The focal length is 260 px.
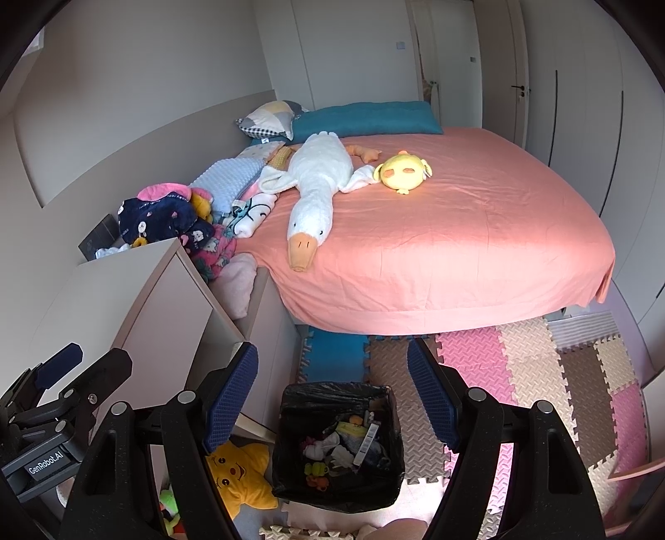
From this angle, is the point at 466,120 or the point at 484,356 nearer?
the point at 484,356

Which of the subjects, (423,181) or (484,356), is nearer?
(484,356)

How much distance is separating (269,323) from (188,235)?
0.358 metres

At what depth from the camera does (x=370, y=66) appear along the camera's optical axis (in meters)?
1.954

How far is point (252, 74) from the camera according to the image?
5.368 ft

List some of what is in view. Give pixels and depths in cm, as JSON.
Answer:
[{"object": "white goose plush", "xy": [312, 187], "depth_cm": 84.1}, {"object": "yellow chick plush", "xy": [405, 170], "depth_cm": 87.2}, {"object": "barcode-labelled wrapper", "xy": [365, 443], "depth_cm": 66.6}, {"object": "pink sheet", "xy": [456, 233], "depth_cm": 71.3}, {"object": "yellow star plush", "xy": [237, 478], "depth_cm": 59.9}]

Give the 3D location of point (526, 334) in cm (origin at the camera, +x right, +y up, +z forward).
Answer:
(84.5, -23.9, 85.9)

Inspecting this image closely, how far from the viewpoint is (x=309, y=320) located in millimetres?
915

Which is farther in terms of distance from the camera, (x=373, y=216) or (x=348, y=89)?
(x=348, y=89)

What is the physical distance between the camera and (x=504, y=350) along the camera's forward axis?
840 millimetres

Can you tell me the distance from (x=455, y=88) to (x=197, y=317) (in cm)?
431.1

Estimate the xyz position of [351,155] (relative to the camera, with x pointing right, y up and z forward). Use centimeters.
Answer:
(10.1, 65.6, 123.0)

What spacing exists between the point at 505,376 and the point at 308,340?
83.2 cm

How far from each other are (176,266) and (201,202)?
1.297ft

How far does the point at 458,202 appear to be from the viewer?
2.699 ft

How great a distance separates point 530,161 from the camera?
100.9cm

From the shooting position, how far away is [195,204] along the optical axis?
0.669 meters

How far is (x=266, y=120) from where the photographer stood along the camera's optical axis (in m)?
1.492
